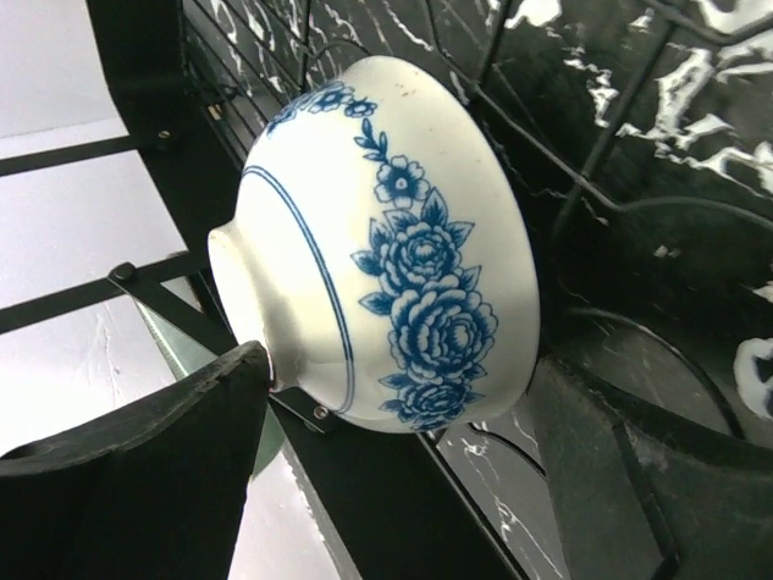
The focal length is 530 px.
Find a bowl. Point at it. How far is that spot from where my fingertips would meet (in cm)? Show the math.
Where the fingertips would meet: pixel (395, 355), depth: about 14.9 cm
Bowl: pixel (373, 255), depth: about 11.8 cm
Ahead = object depth - fingertip depth = 11.8 - 14.9 = -3.1 cm
Right of the fingertips: about -0.5 cm
Down from the fingertips: about -2.6 cm
Total distance = sqrt(ahead^2 + right^2 + down^2) = sqrt((-3.1)^2 + (-0.5)^2 + (-2.6)^2) = 4.1 cm
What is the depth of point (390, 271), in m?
0.118
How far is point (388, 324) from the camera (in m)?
0.120
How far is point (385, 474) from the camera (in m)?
0.215
